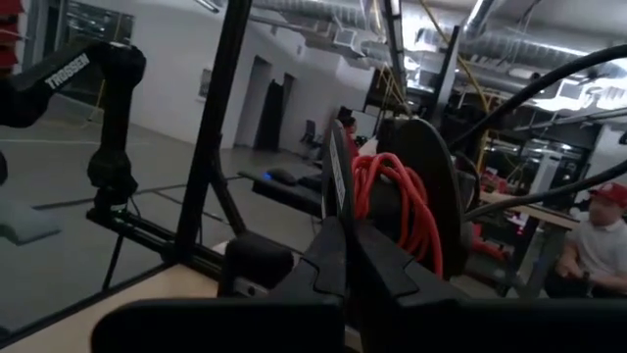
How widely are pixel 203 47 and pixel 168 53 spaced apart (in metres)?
0.567

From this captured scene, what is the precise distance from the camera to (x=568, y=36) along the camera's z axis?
141.73 inches

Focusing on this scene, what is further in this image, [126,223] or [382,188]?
[126,223]

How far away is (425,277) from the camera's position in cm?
6.4

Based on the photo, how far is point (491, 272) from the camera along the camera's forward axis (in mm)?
2884

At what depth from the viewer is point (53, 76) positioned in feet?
1.789

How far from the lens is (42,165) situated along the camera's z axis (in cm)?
294.8

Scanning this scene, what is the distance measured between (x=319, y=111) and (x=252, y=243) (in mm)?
5521

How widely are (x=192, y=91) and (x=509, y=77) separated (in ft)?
15.968

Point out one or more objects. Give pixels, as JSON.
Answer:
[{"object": "coiled cord", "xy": [398, 200]}]

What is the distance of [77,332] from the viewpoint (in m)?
0.446

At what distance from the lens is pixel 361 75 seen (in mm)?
5422

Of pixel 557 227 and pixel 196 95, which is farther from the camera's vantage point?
pixel 196 95

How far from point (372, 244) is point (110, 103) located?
2.626 ft

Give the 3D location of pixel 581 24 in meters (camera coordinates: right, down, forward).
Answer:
(2.900, -1.686, 3.448)

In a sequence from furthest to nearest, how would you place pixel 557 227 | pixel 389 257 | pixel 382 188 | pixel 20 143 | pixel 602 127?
1. pixel 602 127
2. pixel 20 143
3. pixel 557 227
4. pixel 382 188
5. pixel 389 257

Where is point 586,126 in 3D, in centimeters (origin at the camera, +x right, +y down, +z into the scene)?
(394.1, -74.9, 459.5)

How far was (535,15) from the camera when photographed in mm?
3521
